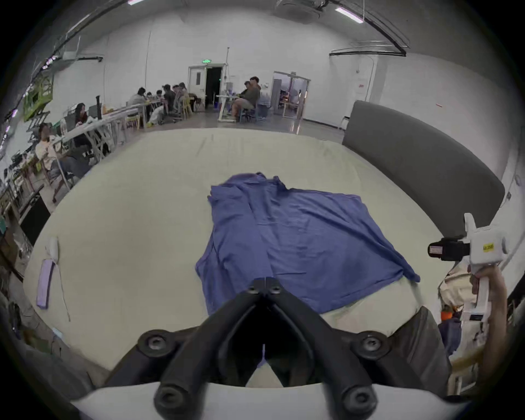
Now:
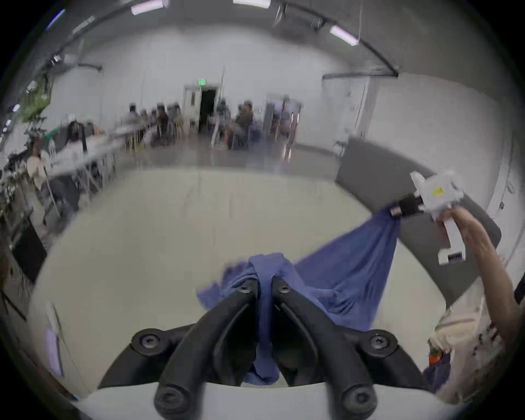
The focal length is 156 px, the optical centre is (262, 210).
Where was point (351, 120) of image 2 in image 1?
[360, 96]
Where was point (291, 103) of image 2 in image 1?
[298, 79]
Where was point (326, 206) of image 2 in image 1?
[334, 157]
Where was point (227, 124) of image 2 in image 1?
[234, 99]
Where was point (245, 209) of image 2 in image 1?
[257, 151]
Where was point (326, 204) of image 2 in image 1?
[334, 156]
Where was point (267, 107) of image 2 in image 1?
[274, 83]
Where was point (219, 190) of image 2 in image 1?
[231, 140]
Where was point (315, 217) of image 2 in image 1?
[323, 162]
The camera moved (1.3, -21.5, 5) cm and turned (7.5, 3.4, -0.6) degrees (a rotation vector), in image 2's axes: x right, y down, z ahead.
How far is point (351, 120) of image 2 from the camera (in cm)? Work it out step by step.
Match in image 1: (360, 96)
Lens distortion: too large to triangulate
Estimated depth: about 603.6 cm
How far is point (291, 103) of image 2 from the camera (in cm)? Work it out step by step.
Match in image 1: (298, 79)
Lens distortion: too large to triangulate
Estimated depth: about 582.9 cm
